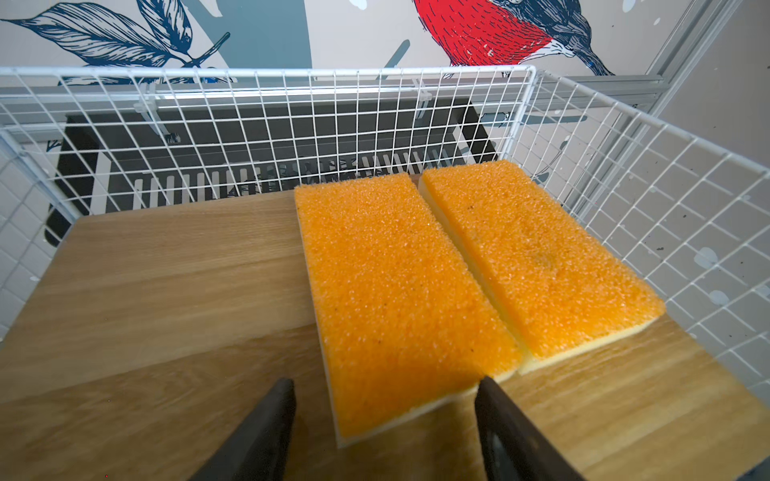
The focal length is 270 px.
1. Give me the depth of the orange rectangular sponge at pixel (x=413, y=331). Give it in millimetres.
100 millimetres.
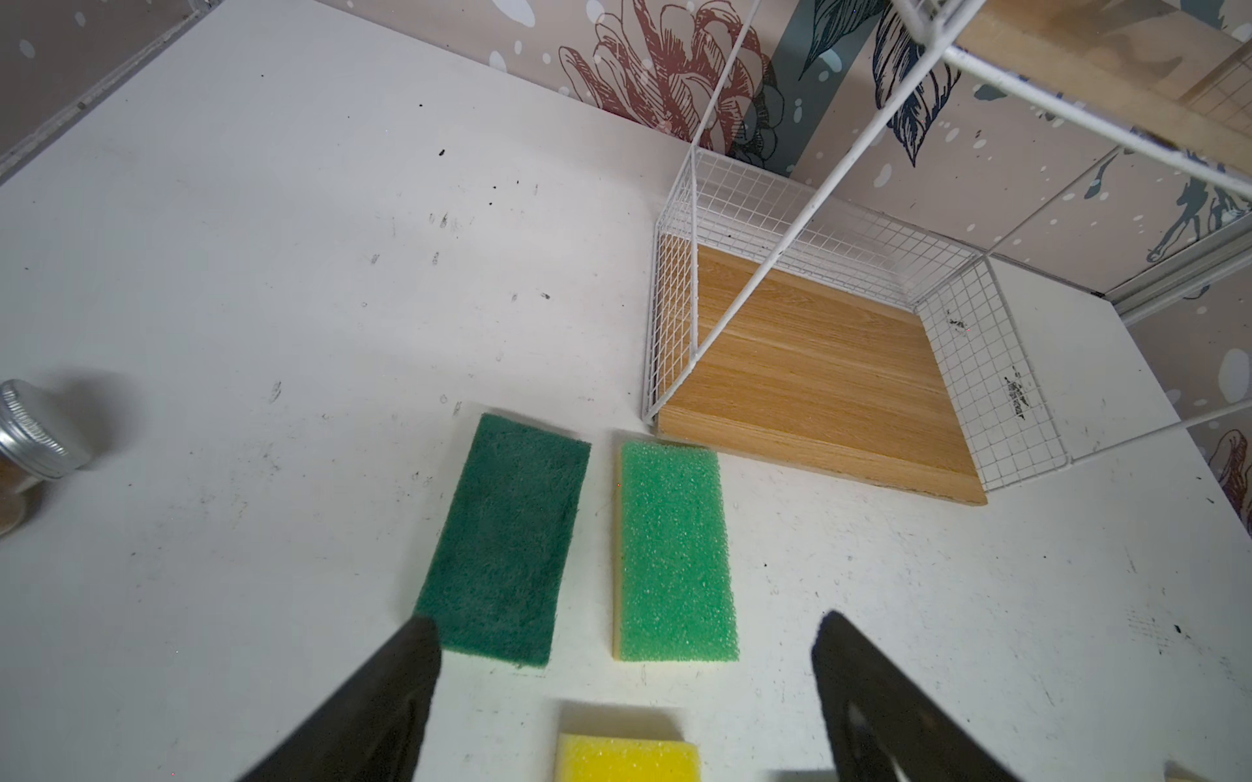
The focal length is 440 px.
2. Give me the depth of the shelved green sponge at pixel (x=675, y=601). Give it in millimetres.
247 millimetres.
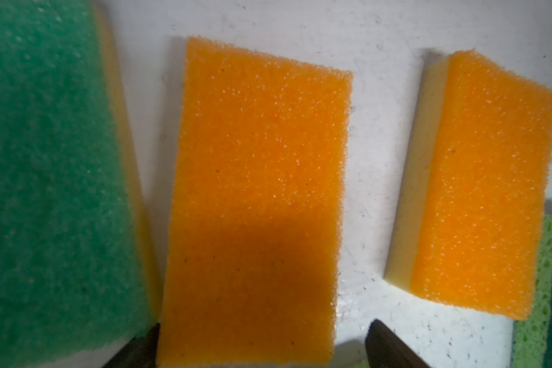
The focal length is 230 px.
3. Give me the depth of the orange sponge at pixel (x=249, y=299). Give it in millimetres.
93 millimetres.
